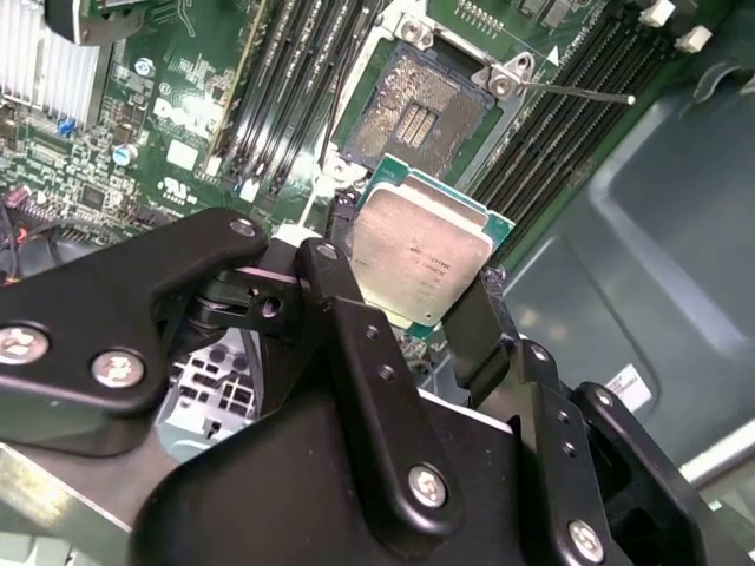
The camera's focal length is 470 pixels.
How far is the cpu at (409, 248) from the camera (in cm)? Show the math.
Real span ~ 4.4 cm
Opposite edges: (354, 217), (471, 283)
Span in the image = sqrt((471 - 354)**2 + (283 - 217)**2) = 134 px
Distance from the camera = focal length * real span / span in the image = 470 * 4.4 / 134 = 15.4 cm
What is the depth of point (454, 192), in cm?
14.6
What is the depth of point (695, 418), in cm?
13.9
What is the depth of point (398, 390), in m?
0.077
